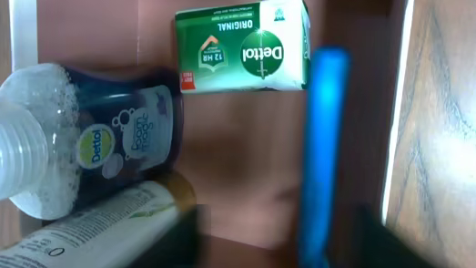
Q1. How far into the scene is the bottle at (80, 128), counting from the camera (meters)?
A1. It's roughly 0.144 m from the lens.

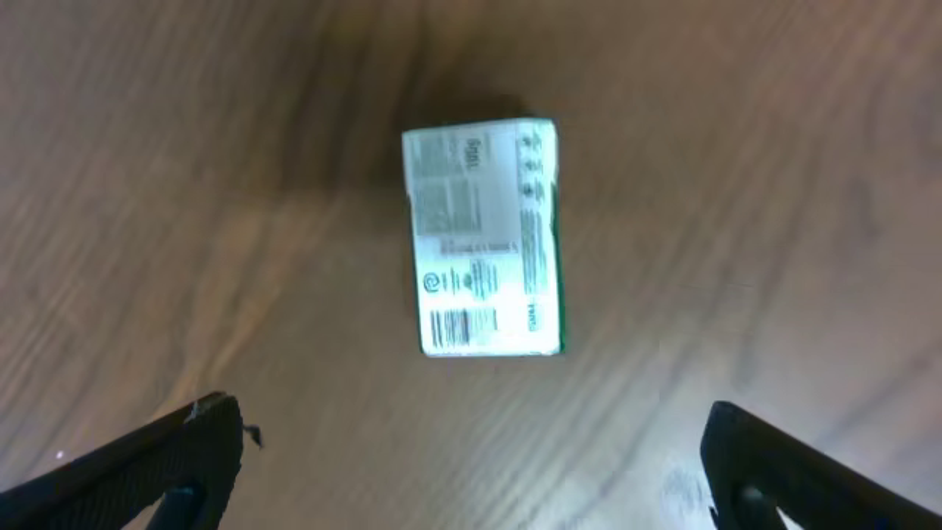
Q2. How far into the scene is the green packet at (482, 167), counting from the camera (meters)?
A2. It's roughly 0.173 m from the lens.

